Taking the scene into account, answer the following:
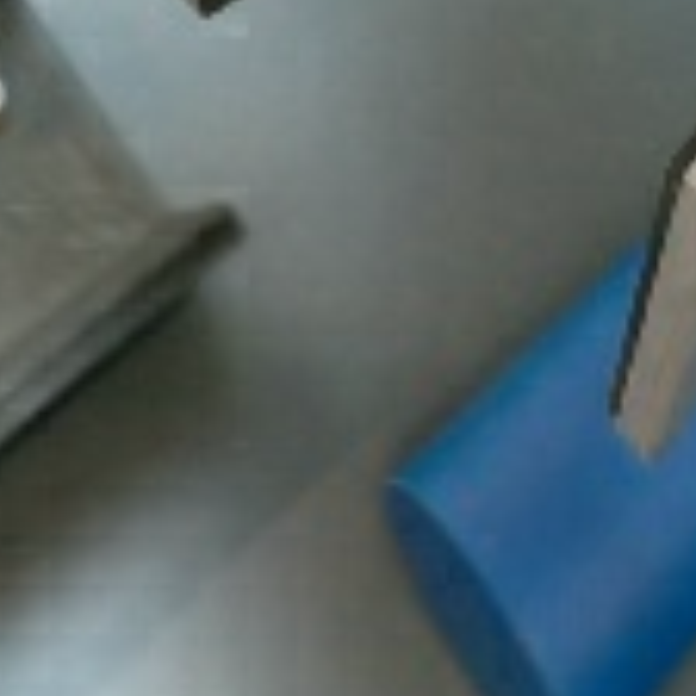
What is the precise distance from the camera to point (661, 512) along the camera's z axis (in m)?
0.168

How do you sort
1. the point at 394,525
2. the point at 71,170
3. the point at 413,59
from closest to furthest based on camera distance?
the point at 394,525, the point at 71,170, the point at 413,59

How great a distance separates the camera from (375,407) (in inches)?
8.38

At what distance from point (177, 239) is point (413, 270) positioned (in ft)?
0.213

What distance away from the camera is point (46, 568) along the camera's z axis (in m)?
0.196

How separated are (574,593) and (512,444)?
0.90 inches

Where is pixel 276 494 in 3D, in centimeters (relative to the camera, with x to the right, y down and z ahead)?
(-1.5, 2.3, 20.4)

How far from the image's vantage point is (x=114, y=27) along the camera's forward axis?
253 millimetres

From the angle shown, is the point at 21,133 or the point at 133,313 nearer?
the point at 133,313

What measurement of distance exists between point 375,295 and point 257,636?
66 millimetres

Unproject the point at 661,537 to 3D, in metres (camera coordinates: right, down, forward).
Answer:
(0.055, 0.025, 0.167)

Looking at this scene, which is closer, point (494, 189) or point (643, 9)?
point (494, 189)

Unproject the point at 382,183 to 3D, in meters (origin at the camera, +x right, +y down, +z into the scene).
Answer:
(0.008, -0.030, 0.237)

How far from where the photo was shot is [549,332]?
19.0 cm

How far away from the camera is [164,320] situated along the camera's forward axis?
21.9 centimetres

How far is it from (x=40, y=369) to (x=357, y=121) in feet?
0.336

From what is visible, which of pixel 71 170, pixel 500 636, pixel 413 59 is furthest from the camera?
pixel 413 59

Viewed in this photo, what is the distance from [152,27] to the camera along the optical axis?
9.99 inches

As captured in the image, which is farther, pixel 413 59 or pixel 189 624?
pixel 413 59

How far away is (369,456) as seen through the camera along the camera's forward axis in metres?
0.208

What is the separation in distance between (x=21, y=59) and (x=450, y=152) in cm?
10.7

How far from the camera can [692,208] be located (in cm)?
11.0

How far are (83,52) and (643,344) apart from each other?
172mm
